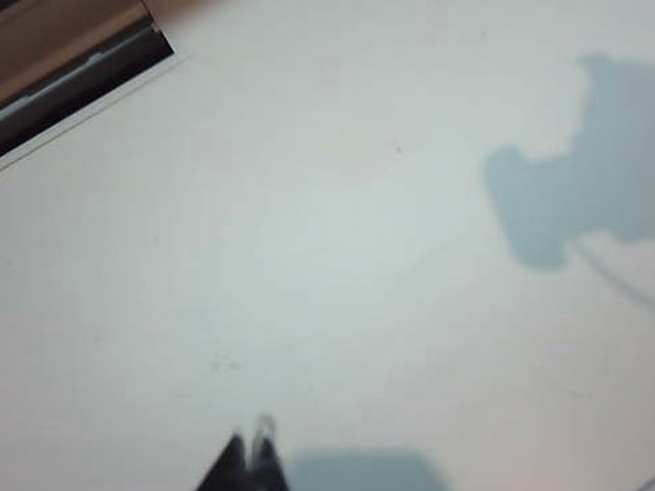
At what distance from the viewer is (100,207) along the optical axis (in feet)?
1.589

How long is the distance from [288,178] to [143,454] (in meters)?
0.212

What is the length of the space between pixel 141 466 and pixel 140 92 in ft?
1.024

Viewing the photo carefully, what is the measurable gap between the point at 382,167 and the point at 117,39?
0.995ft

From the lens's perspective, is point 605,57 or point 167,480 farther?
point 605,57

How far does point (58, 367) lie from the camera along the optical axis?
43.1cm

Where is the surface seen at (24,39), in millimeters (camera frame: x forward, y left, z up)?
(557, 283, 192)

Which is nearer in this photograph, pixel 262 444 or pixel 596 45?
pixel 262 444

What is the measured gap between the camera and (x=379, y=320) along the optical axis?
393 millimetres

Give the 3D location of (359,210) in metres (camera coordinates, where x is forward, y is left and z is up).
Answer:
(0.431, -0.023, 0.025)

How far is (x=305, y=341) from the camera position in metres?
0.398

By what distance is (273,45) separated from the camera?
517 millimetres

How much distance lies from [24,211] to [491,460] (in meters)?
0.402

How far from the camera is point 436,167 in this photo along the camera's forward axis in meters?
0.431

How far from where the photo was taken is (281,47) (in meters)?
0.513

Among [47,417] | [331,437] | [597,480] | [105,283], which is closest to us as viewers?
[597,480]

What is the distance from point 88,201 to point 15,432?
0.590 ft

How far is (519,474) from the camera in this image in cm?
34.0

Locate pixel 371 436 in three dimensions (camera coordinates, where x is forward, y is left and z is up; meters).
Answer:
(0.365, -0.026, -0.111)

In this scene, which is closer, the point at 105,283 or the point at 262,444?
the point at 262,444

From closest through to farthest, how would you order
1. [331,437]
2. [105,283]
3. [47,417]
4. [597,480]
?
[597,480] < [331,437] < [47,417] < [105,283]

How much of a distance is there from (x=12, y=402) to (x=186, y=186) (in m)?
0.196

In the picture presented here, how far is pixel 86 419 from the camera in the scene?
0.409 meters
